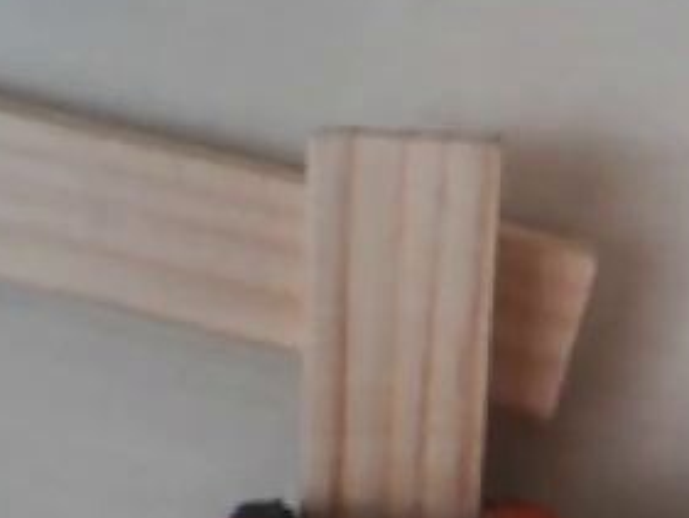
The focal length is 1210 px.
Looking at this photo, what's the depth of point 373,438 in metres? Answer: 0.109
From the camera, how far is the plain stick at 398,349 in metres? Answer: 0.108
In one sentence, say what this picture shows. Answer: It shows two pale wooden strips crossing each other in front of a plain grey background.
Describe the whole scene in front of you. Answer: Two flat pieces of light wood with visible grain cross each other against a plain grey surface. The upright piece is in front, and the other slants down from left to right behind it. At the bottom edge, a dark shape and an orange-red shape are partly visible, and the image is somewhat blurry.
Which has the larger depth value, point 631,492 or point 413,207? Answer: point 631,492
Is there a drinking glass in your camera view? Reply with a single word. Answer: No
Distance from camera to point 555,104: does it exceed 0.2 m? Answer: no
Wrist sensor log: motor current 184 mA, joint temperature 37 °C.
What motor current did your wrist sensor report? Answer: 184 mA
